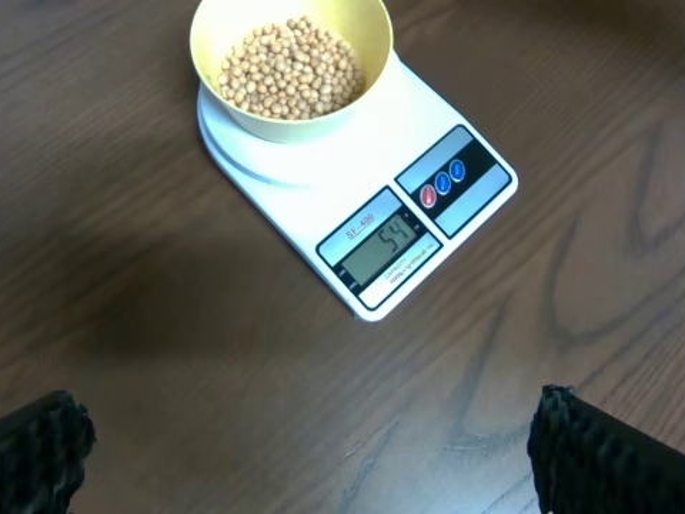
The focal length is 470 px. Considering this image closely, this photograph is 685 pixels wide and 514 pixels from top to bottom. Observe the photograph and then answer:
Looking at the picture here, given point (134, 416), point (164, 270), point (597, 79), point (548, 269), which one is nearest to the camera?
point (134, 416)

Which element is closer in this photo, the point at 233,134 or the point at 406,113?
the point at 233,134

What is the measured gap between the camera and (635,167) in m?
0.36

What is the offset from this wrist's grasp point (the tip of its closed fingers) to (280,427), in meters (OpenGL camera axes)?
(-0.031, -0.070, -0.186)

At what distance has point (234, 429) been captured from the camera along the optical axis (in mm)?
278

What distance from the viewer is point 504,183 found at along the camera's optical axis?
1.078 feet

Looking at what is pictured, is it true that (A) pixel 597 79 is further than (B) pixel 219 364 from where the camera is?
Yes

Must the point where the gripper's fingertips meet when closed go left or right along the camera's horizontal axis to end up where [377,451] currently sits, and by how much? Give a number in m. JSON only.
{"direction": "right", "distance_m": 0.028}

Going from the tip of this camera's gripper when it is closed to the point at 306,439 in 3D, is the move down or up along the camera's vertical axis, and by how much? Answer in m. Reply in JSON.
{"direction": "down", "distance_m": 0.077}

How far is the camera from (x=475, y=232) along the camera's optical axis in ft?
1.09

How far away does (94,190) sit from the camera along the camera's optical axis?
31.7cm

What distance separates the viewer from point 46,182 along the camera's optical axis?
31.6 centimetres

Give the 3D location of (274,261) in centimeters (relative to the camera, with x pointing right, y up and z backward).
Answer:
(-4.6, -0.3, -31.3)

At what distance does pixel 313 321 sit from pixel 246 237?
74 mm

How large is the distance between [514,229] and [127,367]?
277 millimetres

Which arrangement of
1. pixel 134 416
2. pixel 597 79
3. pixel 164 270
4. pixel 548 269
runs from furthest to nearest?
pixel 597 79
pixel 548 269
pixel 164 270
pixel 134 416

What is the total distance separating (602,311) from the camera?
323 millimetres

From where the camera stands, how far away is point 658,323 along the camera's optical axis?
12.76 inches

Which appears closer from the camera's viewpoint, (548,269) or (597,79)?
(548,269)

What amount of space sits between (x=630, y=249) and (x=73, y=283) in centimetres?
38.5

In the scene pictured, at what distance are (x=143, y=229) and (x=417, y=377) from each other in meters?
0.21

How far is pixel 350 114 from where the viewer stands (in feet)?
0.88

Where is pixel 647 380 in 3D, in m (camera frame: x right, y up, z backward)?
(0.197, -0.080, -0.312)

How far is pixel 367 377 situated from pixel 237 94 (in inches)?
7.72

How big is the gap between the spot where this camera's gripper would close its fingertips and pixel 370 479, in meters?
0.21

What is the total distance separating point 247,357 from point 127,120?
0.20 meters

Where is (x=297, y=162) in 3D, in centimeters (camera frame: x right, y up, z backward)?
(-2.9, 6.1, -29.6)
